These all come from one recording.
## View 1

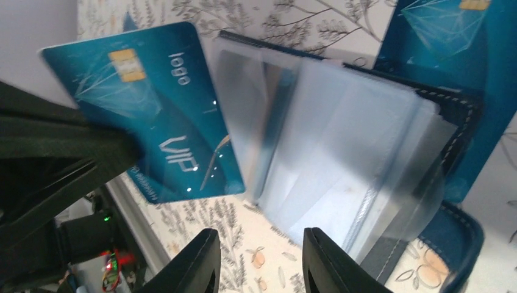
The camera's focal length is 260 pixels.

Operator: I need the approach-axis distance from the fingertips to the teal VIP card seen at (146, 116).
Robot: 2.5 centimetres along the approach axis.
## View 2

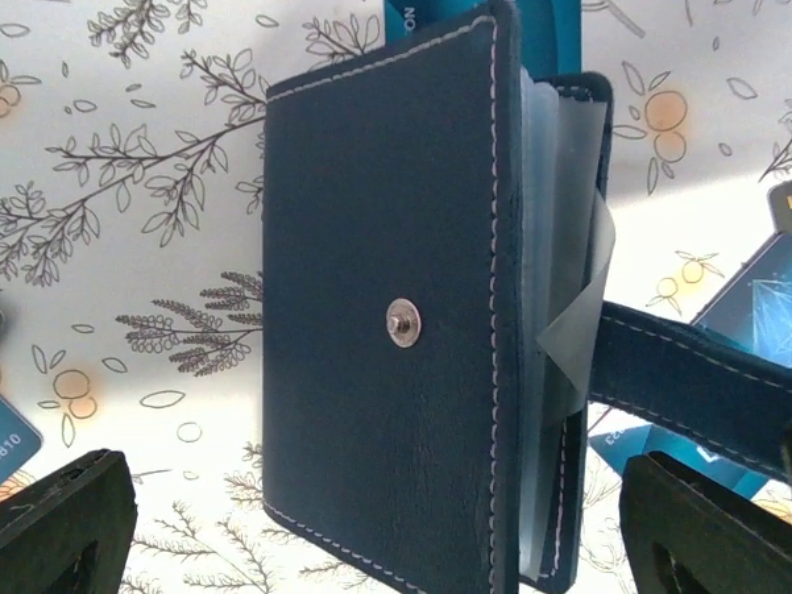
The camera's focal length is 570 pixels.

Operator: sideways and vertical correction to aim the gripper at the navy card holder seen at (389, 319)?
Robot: That's 0.2 centimetres to the right and 1.9 centimetres up.
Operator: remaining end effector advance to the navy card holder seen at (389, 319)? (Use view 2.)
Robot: Looks like 2.1 centimetres.
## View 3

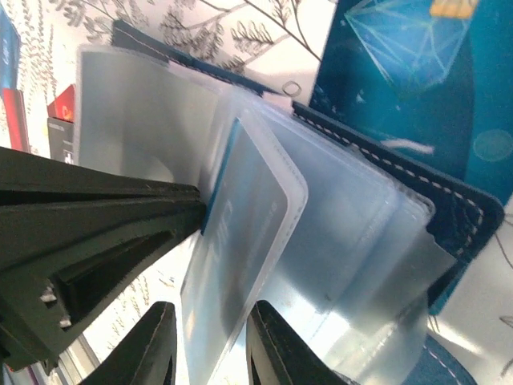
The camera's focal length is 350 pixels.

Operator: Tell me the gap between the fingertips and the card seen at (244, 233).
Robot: I'd put it at 2.5 centimetres.
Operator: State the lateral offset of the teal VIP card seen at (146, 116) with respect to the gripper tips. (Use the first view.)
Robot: My estimate is 4.7 centimetres to the left.
